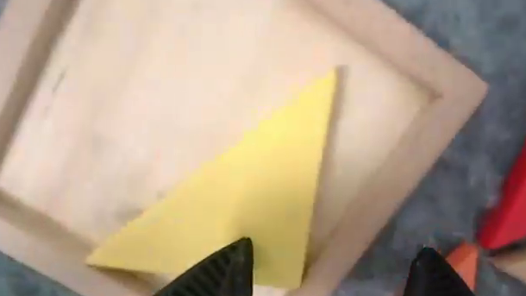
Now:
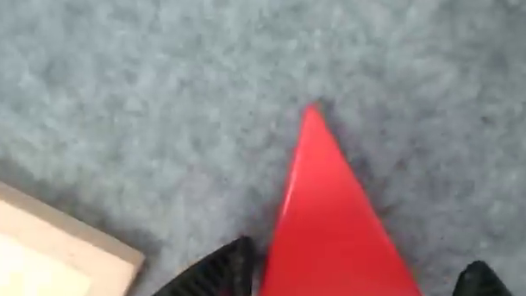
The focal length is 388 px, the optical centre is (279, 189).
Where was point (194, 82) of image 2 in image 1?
out of view
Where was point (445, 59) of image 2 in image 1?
out of view
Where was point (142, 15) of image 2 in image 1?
out of view
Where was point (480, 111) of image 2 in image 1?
out of view
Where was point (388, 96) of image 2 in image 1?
out of view
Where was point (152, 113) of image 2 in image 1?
out of view
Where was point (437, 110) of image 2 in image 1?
out of view
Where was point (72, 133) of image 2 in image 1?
out of view
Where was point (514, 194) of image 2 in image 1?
out of view
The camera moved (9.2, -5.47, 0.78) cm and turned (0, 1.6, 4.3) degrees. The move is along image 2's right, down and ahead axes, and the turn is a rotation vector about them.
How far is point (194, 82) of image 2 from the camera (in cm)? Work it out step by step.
Same point in image 1: out of view, so can't triangulate
Depth ≈ 10.3 cm
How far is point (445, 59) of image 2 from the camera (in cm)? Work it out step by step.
Same point in image 1: out of view, so can't triangulate
Depth ≈ 10.4 cm
